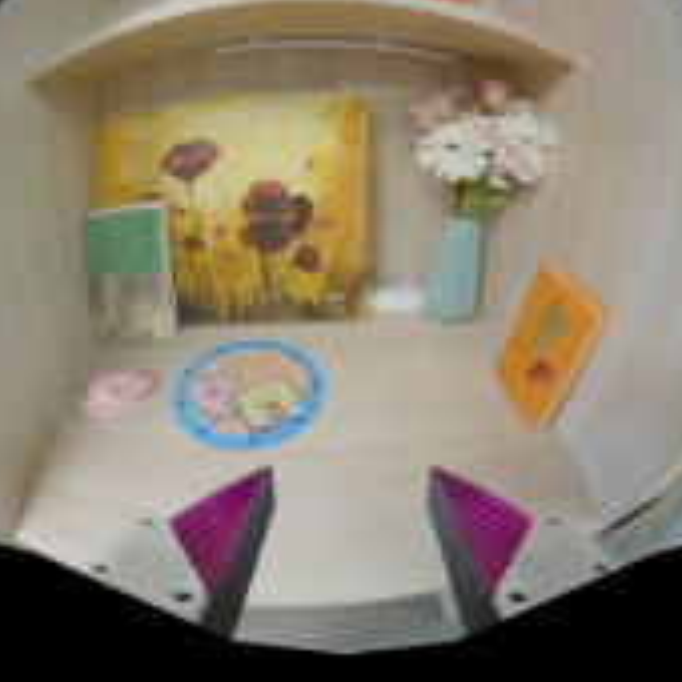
Relative to the camera, the spot at <134, 214> sits at a depth of forty-seven centimetres.
In this image, the depth of the spot at <270, 150> is roughly forty-nine centimetres.
The estimated distance from the spot at <62, 274> to the spot at <270, 150> is forty centimetres.
Between the spot at <599, 515> and the spot at <102, 367>, the one more in the foreground is the spot at <599, 515>.
Of the pair the spot at <595, 134> and the spot at <322, 186>, the one farther out is the spot at <322, 186>.
The actual distance between the spot at <595, 134> and the spot at <322, 186> is close to forty-one centimetres.
The z-distance from the camera to the spot at <62, 274> is forty-two centimetres.
